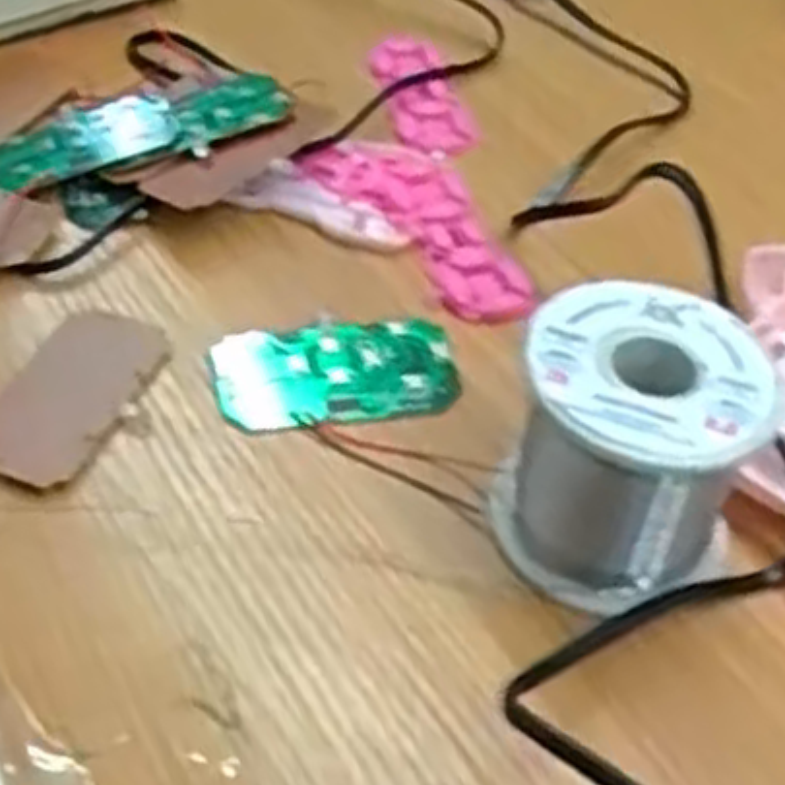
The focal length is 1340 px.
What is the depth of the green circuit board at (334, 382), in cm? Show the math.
Edge pixels: (212, 386), (456, 362)
Real size ≈ 7.6 cm
Apparent size = √((456 - 212)² + (386 - 362)²) = 245 px
Distance from the camera = focal length × real size / apparent size = 1340 × 7.6 / 245 = 41.6 cm
